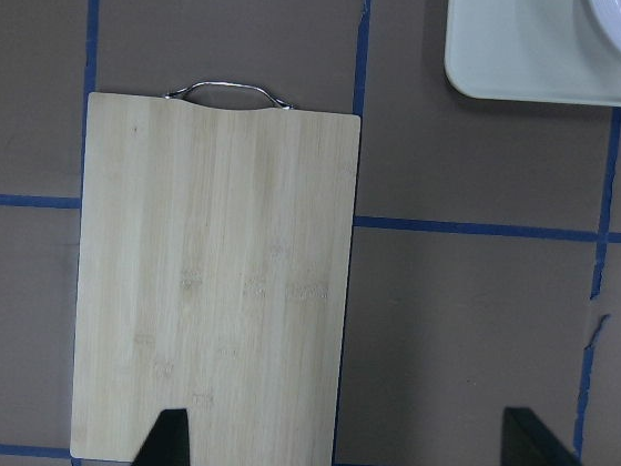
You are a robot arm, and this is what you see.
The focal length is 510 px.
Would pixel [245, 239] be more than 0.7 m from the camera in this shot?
No
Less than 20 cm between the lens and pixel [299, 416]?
No
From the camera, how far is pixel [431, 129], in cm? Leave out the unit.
47.2
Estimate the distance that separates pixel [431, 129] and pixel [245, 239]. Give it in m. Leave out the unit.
0.198
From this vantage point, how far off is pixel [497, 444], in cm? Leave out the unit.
49.5
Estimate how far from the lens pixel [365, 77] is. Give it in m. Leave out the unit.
0.467
